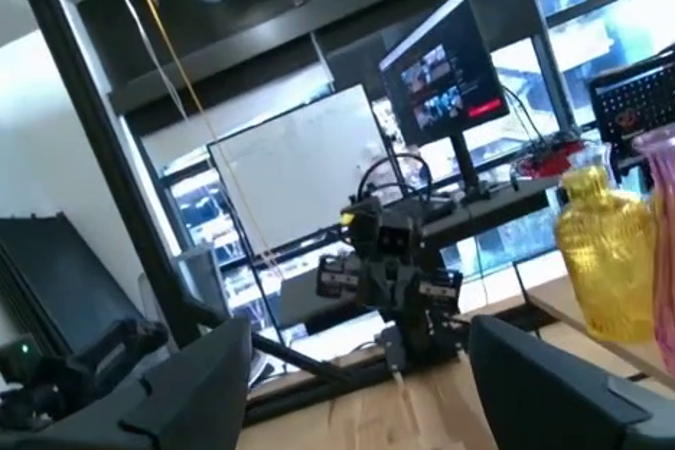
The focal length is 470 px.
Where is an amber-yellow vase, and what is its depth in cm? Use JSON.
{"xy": [605, 225], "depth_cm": 33.6}
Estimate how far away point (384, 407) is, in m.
0.694
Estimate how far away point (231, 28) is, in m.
3.777
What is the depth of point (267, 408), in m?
0.807
